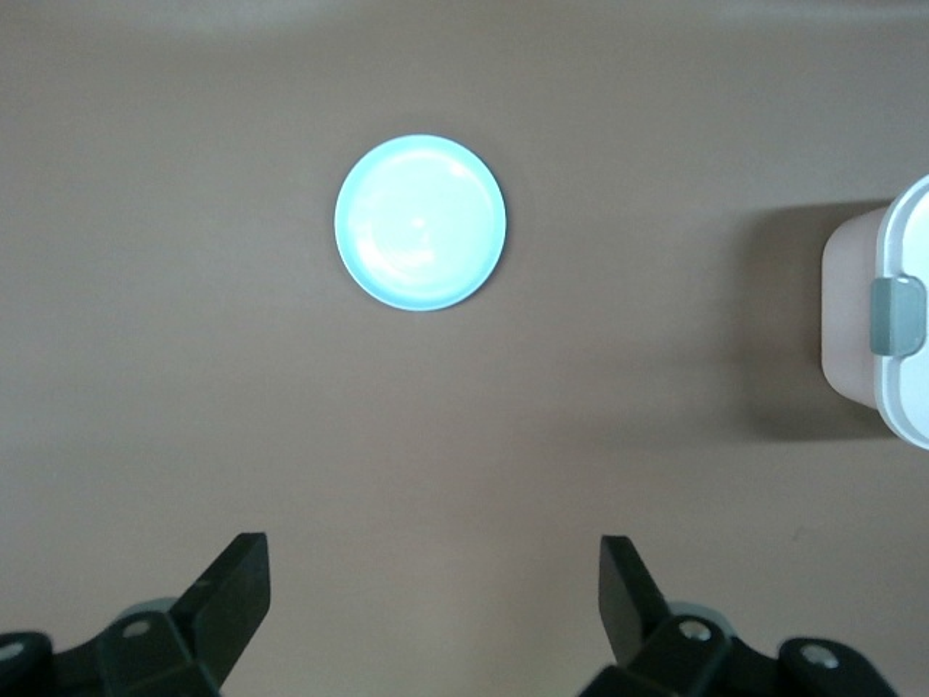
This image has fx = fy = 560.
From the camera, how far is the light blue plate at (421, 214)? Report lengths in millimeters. 616 millimeters.
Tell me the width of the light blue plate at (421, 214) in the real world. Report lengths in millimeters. 185 millimeters.
